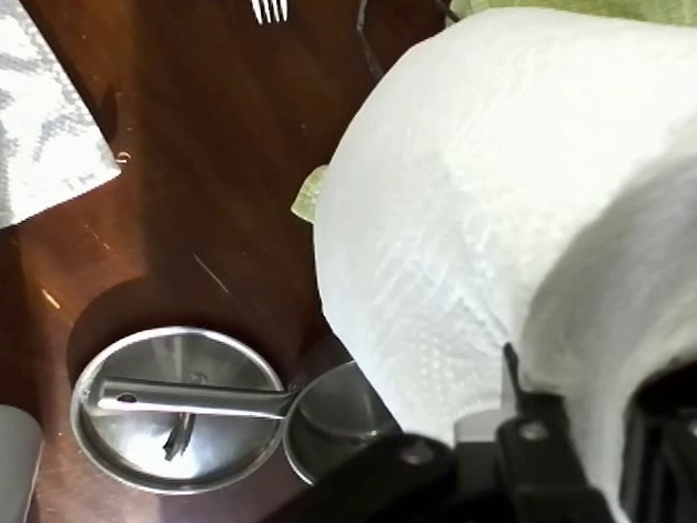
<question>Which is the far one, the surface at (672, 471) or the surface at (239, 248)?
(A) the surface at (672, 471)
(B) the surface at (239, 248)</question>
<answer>(B) the surface at (239, 248)</answer>
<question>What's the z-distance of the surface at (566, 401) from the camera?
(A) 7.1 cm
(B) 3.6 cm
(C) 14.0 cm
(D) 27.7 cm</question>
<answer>(C) 14.0 cm</answer>
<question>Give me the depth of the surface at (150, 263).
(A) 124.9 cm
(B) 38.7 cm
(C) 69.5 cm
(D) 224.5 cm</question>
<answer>(C) 69.5 cm</answer>
